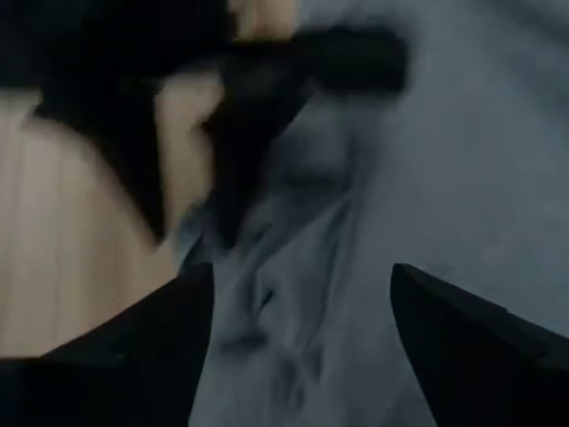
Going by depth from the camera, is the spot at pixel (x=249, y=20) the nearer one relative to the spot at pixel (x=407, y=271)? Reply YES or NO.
NO
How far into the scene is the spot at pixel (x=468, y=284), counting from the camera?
17.3 cm
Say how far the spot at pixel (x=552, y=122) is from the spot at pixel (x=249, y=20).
21.1 cm
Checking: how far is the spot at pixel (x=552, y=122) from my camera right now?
19.6 cm
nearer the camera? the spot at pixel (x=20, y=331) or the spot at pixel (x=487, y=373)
the spot at pixel (x=487, y=373)
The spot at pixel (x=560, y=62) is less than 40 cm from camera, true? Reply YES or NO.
YES
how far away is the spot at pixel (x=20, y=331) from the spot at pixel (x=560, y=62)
33.9 cm
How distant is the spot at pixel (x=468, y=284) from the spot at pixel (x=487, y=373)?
11.6 cm
